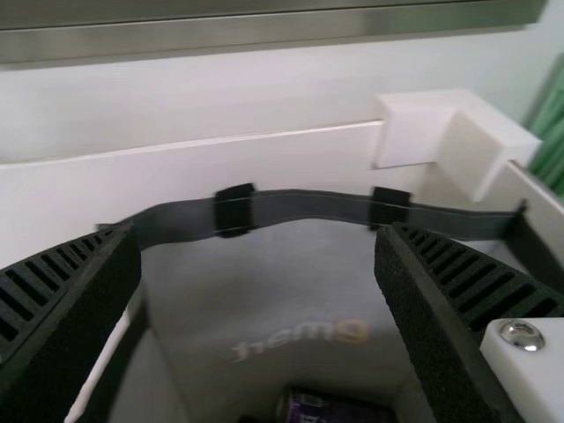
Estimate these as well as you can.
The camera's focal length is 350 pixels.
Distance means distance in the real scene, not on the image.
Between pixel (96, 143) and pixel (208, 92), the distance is 159 millimeters.
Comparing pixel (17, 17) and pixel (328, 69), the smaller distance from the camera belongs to pixel (17, 17).
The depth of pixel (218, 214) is 241 millimeters.
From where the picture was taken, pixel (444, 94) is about 325 millimeters away.
